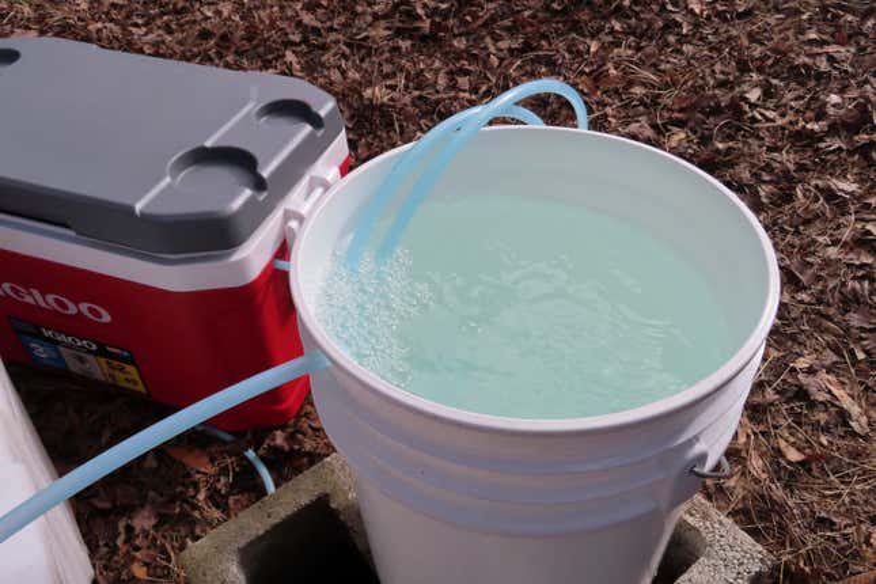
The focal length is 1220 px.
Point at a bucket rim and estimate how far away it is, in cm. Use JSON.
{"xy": [546, 423], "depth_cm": 75.1}
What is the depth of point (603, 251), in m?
1.025
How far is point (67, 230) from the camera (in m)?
1.095
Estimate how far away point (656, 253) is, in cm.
101.5
